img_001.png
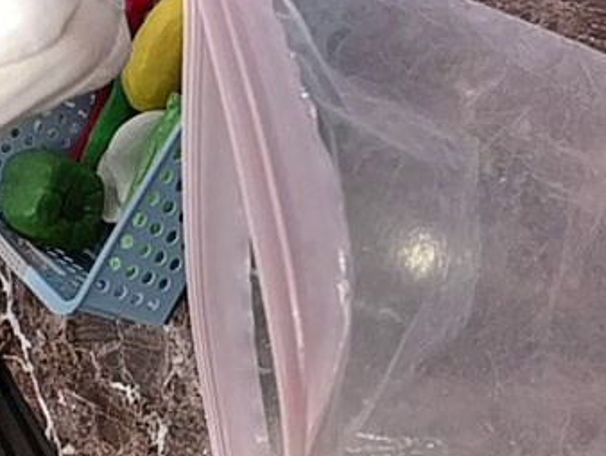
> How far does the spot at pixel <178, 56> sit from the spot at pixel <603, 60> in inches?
approx. 11.4 in
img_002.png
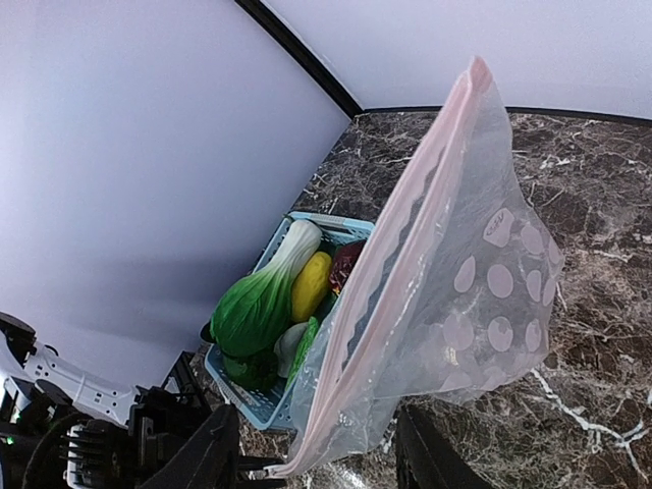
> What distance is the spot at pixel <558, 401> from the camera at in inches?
approx. 10.1 in
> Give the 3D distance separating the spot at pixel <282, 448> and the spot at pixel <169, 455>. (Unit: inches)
approx. 11.9 in
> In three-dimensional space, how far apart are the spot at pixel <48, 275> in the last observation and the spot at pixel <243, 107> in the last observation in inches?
approx. 21.3 in
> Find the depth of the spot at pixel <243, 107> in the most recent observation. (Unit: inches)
approx. 27.6 in
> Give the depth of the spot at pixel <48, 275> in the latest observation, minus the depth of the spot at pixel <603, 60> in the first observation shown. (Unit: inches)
9.6 in
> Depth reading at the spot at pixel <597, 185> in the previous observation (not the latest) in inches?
approx. 11.8 in
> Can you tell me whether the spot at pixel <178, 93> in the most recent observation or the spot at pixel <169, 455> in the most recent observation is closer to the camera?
the spot at pixel <169, 455> in the most recent observation
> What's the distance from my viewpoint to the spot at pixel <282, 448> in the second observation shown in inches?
approx. 17.2 in
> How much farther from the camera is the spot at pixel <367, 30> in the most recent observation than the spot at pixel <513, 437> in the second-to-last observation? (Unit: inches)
10.9 in
